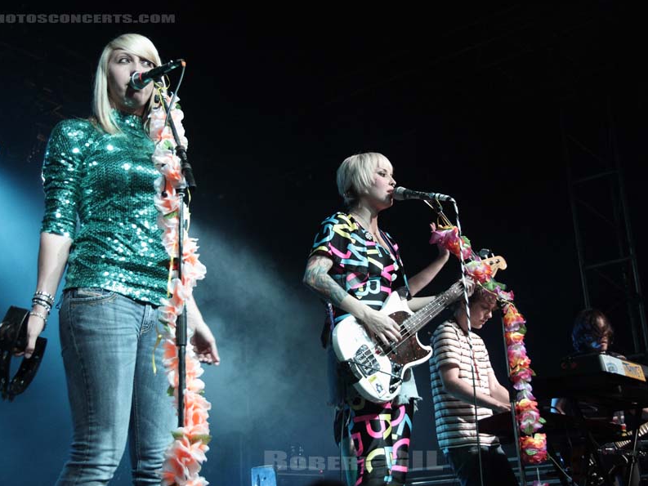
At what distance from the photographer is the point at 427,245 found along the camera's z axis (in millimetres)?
9131

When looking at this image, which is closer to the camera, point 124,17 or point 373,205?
point 373,205

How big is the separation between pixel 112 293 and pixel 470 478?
2.44m

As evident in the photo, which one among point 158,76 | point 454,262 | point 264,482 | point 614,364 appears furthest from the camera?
point 454,262

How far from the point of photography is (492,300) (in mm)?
4408

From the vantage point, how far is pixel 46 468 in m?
7.89

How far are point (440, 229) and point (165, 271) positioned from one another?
224cm

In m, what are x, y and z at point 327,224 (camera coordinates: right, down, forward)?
(0.02, -0.09, 3.57)

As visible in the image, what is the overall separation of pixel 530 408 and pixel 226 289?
6460mm

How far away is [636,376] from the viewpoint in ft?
11.8

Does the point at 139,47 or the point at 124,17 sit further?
the point at 124,17

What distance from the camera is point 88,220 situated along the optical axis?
222cm

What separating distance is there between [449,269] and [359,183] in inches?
211

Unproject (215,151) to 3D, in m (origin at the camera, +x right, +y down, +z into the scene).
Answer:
(-1.48, -1.24, 9.60)

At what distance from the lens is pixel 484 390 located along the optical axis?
4.09m

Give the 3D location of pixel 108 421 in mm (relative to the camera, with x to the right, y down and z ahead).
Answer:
(-597, 496, 1954)

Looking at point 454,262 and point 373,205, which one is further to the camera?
point 454,262

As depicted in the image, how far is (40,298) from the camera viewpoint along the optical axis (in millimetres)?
2064

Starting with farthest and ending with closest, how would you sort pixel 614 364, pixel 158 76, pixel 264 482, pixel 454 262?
pixel 454 262 → pixel 264 482 → pixel 614 364 → pixel 158 76

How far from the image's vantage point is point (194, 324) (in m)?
2.31

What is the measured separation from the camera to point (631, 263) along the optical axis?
7.69m

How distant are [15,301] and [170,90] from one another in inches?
120

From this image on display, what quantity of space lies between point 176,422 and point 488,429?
6.90 feet
